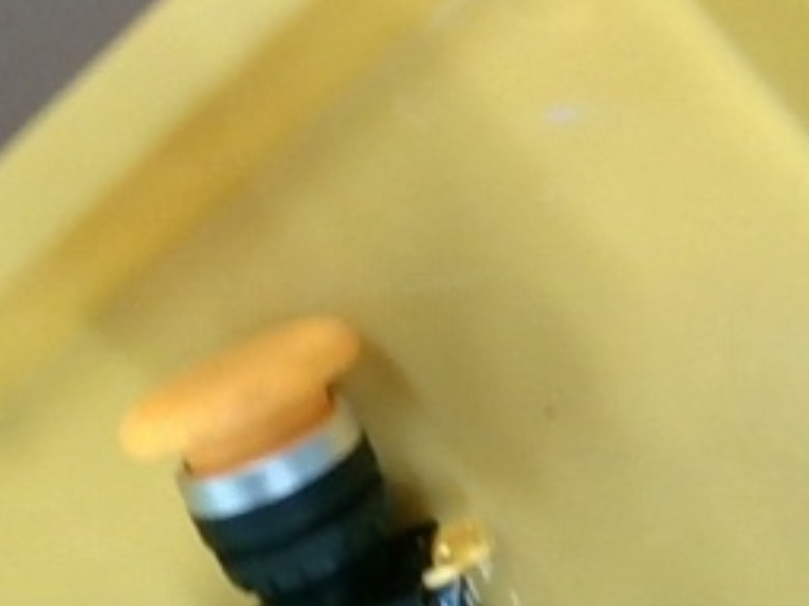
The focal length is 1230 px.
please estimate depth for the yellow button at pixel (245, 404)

7.4 inches.

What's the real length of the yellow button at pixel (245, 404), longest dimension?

1.5 inches.

